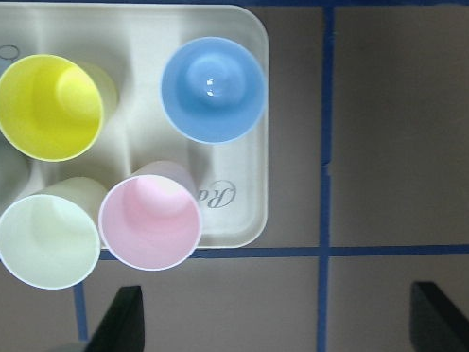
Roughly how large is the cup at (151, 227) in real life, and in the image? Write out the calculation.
Actual size ≈ 7.5 cm
Edge pixels: (139, 170), (160, 269)
Size in pixels = √((160 − 139)² + (269 − 170)²) = 101 px
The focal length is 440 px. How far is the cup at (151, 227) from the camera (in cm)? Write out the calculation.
Depth = focal length × actual size ÷ size in pixels = 440 × 7.5 ÷ 101 = 32.7 cm
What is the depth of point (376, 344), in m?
0.45
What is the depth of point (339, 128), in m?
0.40
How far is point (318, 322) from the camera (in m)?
0.44
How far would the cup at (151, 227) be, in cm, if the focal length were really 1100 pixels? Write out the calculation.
Depth = focal length × actual size ÷ size in pixels = 1100 × 7.5 ÷ 101 = 81.7 cm
